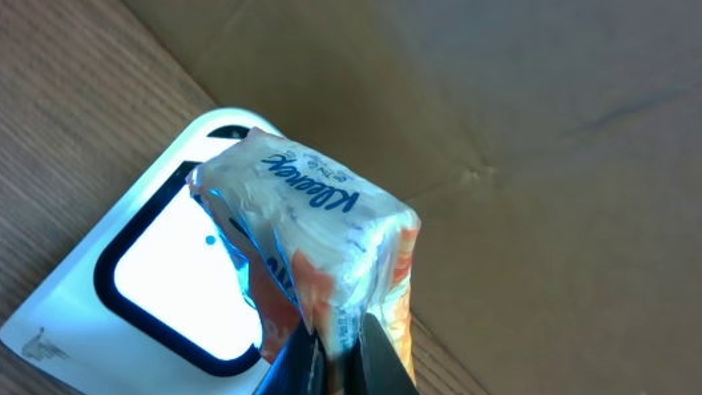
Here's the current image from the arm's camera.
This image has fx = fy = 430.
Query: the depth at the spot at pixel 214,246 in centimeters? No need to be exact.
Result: 17
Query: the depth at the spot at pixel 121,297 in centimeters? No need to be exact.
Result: 15
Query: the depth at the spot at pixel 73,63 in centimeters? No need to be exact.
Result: 22
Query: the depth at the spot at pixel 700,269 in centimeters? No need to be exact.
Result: 21
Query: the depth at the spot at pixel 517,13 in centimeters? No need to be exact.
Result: 17
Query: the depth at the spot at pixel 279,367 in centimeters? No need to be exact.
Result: 7
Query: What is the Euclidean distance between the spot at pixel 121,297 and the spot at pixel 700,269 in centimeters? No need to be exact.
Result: 25
